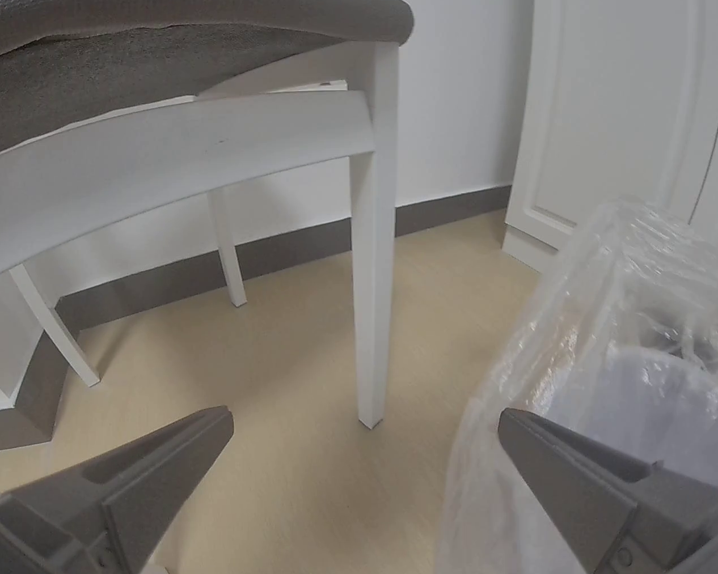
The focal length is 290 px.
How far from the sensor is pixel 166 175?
0.322 ft

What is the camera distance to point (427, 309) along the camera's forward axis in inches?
22.99

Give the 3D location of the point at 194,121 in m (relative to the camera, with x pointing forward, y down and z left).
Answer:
(0.096, -0.065, 0.066)

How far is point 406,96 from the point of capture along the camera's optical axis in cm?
61.8

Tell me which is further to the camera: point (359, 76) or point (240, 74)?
point (240, 74)

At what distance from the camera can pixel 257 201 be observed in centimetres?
59.6

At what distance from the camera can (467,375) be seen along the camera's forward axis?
0.451 m

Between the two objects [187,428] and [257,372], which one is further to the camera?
[257,372]

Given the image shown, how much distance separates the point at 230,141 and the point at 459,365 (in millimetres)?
461

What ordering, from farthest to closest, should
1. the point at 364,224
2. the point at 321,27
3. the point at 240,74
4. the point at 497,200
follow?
the point at 497,200 → the point at 240,74 → the point at 364,224 → the point at 321,27

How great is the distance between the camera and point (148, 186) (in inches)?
3.73

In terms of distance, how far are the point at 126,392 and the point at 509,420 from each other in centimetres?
56.4

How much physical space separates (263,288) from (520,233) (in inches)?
25.58

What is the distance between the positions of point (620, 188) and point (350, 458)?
2.152ft

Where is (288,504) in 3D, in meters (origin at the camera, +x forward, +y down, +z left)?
(0.296, 0.257, 0.083)

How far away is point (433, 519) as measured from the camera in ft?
0.920

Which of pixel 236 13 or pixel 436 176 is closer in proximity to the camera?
pixel 236 13

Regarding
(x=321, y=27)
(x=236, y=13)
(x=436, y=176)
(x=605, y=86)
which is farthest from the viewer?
(x=436, y=176)

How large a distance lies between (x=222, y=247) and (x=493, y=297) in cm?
56.5

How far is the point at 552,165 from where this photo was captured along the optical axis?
1.770 ft

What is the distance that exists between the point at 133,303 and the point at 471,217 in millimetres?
1012

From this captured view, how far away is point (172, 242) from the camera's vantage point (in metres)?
0.537

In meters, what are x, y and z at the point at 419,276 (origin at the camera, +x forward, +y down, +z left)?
(0.678, -0.025, -0.141)
